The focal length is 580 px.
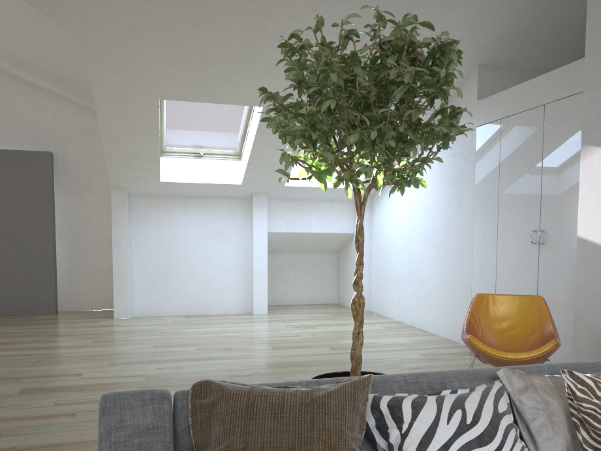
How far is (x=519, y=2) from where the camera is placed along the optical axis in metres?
5.08

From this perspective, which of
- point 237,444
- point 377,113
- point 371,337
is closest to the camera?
point 237,444

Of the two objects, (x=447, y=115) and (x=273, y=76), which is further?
(x=273, y=76)

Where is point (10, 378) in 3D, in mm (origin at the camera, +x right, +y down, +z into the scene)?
(-2272, 1209, 4621)

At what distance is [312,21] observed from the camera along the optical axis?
5.16 meters

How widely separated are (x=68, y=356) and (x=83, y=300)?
3347 millimetres

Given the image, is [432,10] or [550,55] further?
[550,55]

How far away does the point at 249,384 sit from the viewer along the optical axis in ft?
5.70

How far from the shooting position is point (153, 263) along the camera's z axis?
807 centimetres

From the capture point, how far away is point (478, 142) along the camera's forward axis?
19.0ft

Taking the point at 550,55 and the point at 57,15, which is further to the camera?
the point at 550,55

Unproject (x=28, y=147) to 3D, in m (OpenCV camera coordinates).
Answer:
(-3.80, -1.08, 8.54)

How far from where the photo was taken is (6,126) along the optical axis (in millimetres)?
8478

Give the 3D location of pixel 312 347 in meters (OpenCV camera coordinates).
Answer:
(0.12, 1.24, 5.83)

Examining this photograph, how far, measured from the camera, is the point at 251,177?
25.6 ft

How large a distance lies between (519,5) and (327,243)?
15.7 ft

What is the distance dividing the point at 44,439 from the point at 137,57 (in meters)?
3.48

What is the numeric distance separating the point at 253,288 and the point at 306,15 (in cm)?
418

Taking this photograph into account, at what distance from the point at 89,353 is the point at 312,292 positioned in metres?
4.45

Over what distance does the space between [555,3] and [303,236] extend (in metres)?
4.70

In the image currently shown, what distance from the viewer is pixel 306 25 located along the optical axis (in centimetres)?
520

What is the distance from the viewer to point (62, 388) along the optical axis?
4315mm

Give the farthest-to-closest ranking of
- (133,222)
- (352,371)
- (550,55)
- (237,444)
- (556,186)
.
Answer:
1. (133,222)
2. (550,55)
3. (556,186)
4. (352,371)
5. (237,444)
